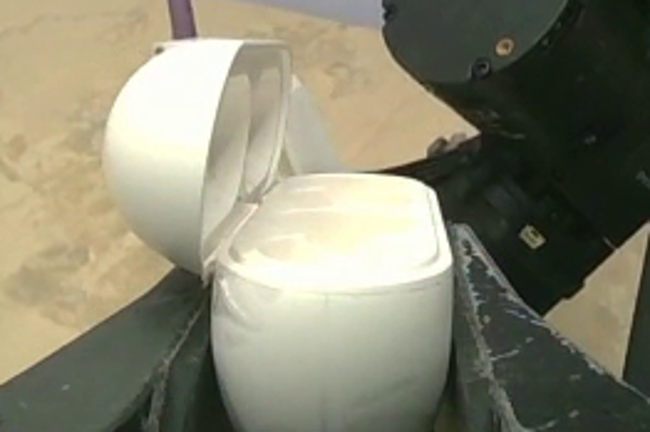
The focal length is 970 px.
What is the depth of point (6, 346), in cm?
43.3
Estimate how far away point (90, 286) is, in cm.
47.5
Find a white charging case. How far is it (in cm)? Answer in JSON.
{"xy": [328, 266], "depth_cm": 9.0}
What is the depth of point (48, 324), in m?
0.449
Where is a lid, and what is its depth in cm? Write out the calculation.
Pixel: (197, 125)
Opposite edges: (178, 264), (207, 40)
Size in the image = sqrt((207 - 178)**2 + (264 - 40)**2) = 226 px
Real size ~ 2.3 cm
Distance = focal length * real size / size in the image = 970 * 2.3 / 226 = 9.9 cm
